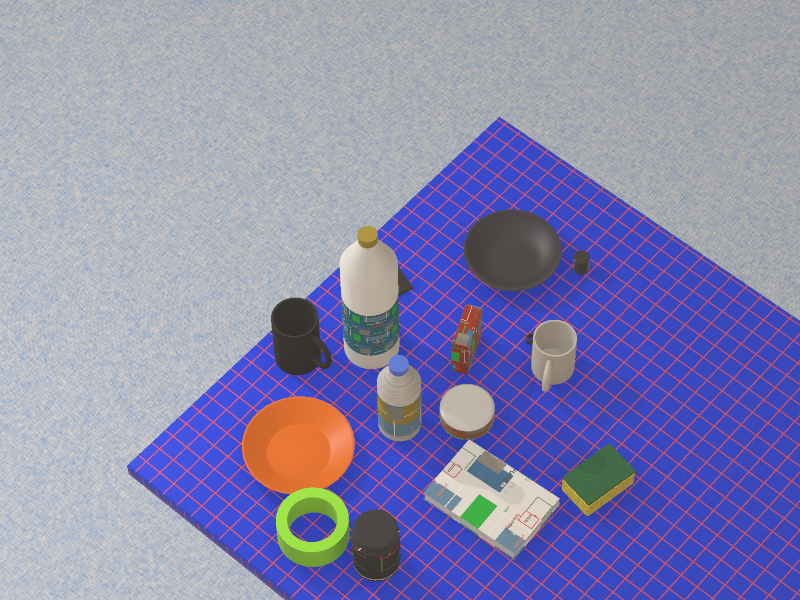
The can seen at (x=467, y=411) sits 3.79 meters from the camera.
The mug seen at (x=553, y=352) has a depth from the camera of 3.88 meters.
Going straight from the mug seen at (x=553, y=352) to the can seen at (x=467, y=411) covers 0.19 meters.
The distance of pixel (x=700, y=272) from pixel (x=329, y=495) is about 0.73 meters.
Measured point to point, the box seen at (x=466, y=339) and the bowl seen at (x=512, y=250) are 0.25 meters apart.
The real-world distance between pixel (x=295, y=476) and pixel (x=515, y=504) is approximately 0.34 meters.
